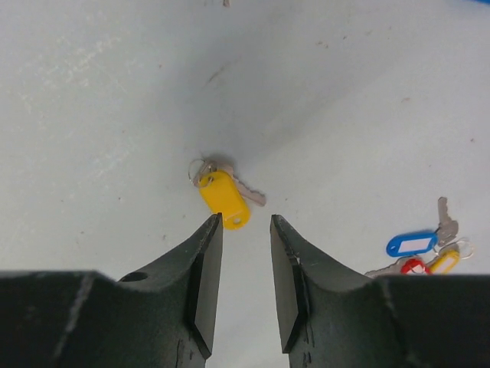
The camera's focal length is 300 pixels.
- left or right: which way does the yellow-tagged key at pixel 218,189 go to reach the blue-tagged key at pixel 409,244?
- Right
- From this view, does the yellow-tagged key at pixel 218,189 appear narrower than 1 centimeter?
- No
